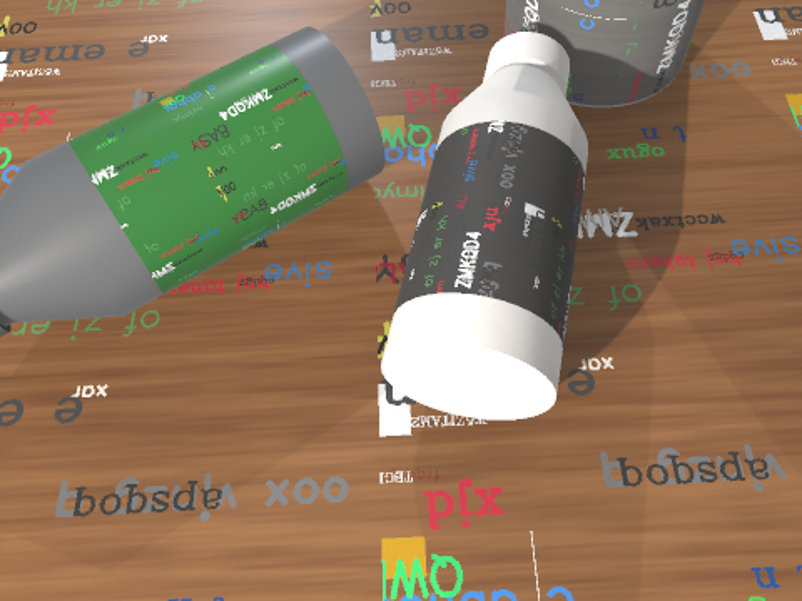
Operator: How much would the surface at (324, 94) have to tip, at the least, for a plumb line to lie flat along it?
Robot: 58°
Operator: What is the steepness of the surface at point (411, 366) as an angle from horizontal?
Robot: 90°
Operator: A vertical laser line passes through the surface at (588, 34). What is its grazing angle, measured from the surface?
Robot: 0°
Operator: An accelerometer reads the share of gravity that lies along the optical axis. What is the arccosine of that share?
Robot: 30°
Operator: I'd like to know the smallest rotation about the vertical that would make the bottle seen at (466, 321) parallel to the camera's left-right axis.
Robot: 78°
